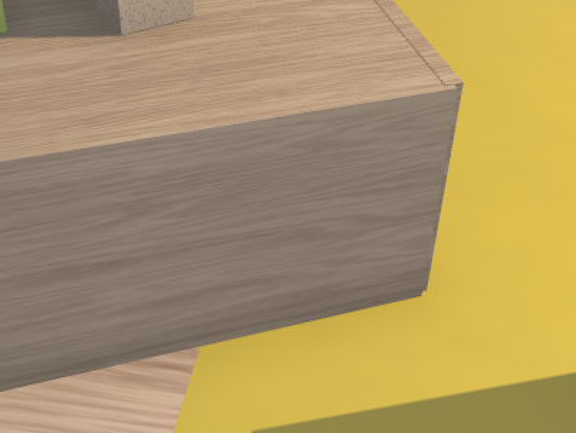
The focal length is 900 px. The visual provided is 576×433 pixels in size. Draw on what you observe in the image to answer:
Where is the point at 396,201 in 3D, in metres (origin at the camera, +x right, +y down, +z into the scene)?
(0.062, -0.009, 0.515)

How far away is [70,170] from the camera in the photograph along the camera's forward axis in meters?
0.431

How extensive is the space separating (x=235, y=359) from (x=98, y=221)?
0.428 feet

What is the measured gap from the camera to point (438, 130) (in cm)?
48.9

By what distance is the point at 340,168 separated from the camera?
485 mm

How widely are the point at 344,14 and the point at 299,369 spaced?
0.210m

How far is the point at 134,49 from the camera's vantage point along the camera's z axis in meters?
0.494

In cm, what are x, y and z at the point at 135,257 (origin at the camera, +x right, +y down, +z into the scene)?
(-8.0, 2.1, 48.0)

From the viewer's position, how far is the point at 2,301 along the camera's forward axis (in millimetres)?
470

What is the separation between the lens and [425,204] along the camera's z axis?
1.719 ft

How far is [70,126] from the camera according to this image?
43.8cm

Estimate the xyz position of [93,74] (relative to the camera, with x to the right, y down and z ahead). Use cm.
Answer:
(-10.3, -7.5, 47.3)

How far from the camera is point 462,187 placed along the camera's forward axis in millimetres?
662

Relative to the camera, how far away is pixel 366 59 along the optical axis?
0.494m
